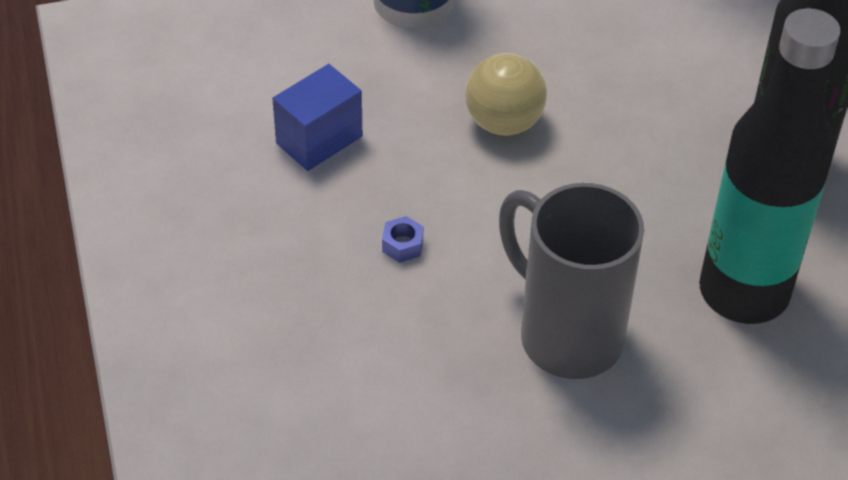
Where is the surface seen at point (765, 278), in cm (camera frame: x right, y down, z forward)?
(21.1, 2.4, 104.8)

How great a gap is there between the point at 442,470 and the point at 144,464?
178mm

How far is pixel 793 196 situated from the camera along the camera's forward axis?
3.245 ft

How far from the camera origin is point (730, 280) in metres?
1.06

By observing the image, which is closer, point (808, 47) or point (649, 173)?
point (808, 47)

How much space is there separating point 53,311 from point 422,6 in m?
1.08

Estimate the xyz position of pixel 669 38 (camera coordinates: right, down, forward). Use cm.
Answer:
(18.1, -14.9, 125.1)

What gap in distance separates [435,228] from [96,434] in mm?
1034

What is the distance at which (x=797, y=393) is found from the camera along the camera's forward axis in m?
1.05

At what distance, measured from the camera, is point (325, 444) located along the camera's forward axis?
3.356 feet

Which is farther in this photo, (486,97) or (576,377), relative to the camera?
(486,97)

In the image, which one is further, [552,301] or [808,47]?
[552,301]

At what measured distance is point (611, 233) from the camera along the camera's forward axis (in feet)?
3.39

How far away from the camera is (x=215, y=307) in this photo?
108.8 cm

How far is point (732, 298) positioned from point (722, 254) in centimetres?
3.5

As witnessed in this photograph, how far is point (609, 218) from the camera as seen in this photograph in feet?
3.37

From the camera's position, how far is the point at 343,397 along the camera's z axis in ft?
3.43
